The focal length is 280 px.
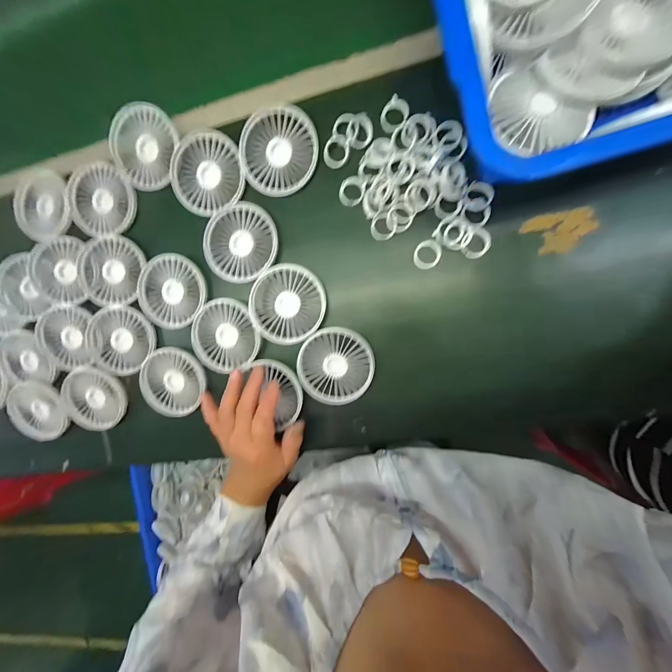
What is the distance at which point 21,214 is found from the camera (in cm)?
37.3

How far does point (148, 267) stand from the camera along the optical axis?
1.162 feet

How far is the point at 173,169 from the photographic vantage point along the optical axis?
1.078 feet

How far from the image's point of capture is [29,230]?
373 mm

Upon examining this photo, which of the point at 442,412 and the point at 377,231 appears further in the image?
the point at 442,412

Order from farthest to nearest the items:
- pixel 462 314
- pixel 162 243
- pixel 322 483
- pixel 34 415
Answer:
pixel 462 314 → pixel 34 415 → pixel 162 243 → pixel 322 483

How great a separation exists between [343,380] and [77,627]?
228.9 centimetres

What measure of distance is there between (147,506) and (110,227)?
0.781 m

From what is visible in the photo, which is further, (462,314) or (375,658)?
(462,314)

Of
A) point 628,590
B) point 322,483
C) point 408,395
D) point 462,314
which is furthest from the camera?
point 408,395

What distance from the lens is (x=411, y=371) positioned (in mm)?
623

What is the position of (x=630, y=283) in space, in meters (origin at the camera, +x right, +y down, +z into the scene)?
(0.335, -0.059, 0.323)

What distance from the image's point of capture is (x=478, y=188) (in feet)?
0.936

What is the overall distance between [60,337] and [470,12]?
545 millimetres

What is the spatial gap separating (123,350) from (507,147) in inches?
18.76

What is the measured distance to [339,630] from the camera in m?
0.175

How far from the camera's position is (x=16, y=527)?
48.67 inches

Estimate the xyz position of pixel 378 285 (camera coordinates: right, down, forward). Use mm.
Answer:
(91, -109, 616)

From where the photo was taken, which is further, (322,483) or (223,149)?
(223,149)

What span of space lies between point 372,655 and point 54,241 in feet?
1.746

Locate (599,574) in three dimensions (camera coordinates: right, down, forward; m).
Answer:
(0.145, 0.131, 0.156)

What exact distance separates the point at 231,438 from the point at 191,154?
328 millimetres

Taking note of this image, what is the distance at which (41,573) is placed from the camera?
4.625 feet
